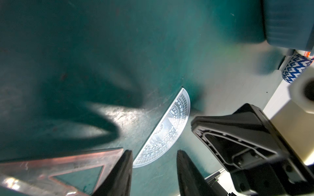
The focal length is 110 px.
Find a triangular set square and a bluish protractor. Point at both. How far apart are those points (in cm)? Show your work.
Triangular set square: at (51, 169), depth ≈ 7.8 cm
Bluish protractor: at (170, 129), depth ≈ 14.4 cm
Offset in the image plane ≈ 9.4 cm
Depth offset = 14.4 - 7.8 = 6.6 cm
Straight-line distance = √(offset in the image plane² + depth offset²) = √(9.4² + 6.6²) = 11.5 cm
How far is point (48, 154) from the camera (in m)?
0.07
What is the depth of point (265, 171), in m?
0.12
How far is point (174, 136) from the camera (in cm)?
15.7
